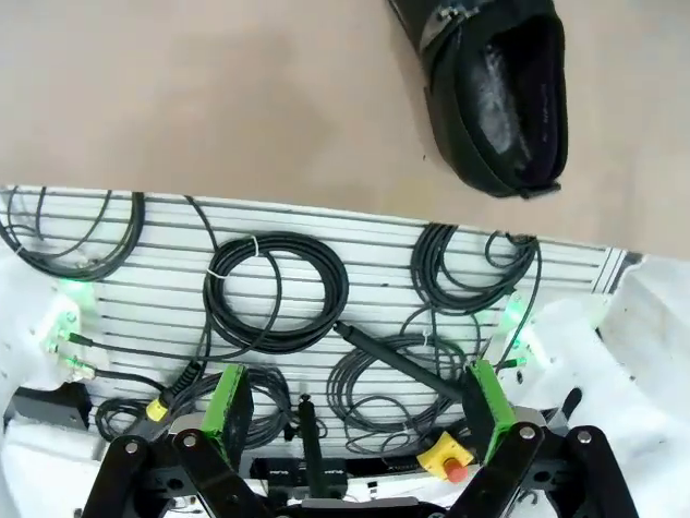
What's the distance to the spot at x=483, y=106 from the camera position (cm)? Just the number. 20
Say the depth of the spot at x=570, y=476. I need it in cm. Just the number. 8
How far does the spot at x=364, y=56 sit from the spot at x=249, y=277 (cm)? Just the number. 31
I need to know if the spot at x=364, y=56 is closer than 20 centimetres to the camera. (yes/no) No
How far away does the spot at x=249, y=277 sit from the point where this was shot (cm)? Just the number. 48
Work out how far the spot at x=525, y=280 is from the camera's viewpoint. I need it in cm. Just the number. 54
